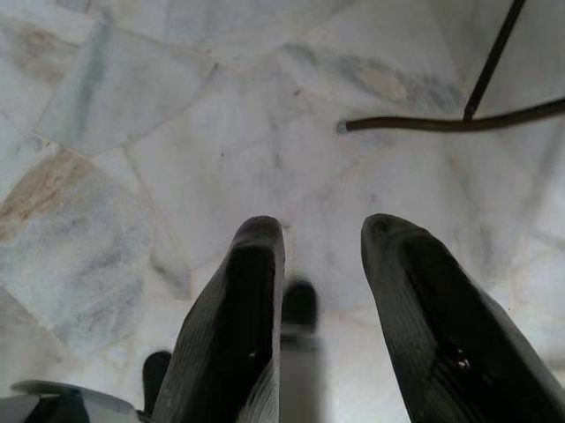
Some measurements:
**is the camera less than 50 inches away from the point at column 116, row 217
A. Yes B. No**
A. Yes

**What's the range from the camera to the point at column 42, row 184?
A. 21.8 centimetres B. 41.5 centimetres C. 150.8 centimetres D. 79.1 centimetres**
D. 79.1 centimetres

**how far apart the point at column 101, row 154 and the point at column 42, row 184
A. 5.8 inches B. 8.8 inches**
A. 5.8 inches

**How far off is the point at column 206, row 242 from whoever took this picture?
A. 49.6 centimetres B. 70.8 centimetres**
B. 70.8 centimetres

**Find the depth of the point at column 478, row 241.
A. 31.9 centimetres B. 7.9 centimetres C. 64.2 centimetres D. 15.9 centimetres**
C. 64.2 centimetres

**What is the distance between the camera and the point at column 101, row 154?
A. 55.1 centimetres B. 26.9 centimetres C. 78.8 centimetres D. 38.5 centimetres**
C. 78.8 centimetres

